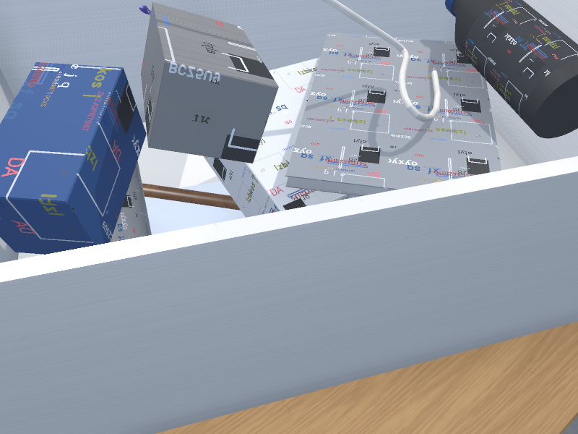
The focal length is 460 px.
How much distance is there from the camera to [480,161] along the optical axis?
366 mm

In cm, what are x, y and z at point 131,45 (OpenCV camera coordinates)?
(-17.9, -19.4, 52.5)

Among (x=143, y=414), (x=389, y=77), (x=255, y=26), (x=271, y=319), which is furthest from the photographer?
(x=255, y=26)

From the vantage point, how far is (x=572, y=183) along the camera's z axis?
0.247 metres

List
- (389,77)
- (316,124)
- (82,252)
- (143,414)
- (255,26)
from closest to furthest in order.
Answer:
(82,252) < (143,414) < (316,124) < (389,77) < (255,26)

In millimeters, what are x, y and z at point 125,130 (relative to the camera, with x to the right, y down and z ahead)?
(-121, -64, 343)

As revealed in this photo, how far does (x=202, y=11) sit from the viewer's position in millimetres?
517

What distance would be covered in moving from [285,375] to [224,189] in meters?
0.224

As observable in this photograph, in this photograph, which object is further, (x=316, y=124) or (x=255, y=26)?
(x=255, y=26)

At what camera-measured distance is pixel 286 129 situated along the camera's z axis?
42.5 centimetres

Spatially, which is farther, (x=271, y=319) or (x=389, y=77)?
(x=389, y=77)

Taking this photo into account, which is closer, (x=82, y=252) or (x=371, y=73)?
(x=82, y=252)

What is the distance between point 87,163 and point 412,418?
307mm

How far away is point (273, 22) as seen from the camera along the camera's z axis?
1.799ft

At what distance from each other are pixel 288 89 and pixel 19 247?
10.76 inches

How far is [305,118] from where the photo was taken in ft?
1.338

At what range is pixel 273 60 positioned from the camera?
58.6 centimetres

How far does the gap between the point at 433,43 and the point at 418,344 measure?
321 mm

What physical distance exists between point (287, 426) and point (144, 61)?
1.043ft

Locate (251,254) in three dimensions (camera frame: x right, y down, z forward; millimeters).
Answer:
(-18, 18, 218)

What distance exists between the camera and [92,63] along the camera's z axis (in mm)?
528

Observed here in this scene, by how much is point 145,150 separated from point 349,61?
267mm

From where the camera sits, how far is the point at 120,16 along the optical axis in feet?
1.635
